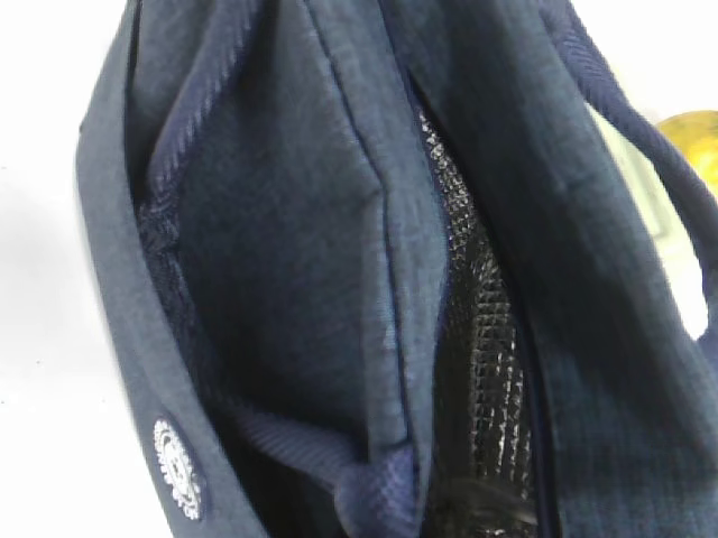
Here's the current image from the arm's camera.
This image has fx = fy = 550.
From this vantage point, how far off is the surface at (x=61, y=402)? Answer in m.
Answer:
It's roughly 0.240 m from the lens.
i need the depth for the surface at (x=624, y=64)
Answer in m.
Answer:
I'd say 0.425 m.
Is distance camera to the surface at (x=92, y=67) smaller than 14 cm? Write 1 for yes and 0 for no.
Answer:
0
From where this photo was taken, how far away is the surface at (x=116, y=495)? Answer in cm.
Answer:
It's roughly 23.7 cm from the lens.
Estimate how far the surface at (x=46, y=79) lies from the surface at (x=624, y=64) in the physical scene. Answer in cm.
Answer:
approx 39.2 cm
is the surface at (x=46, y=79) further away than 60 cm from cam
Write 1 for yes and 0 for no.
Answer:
0
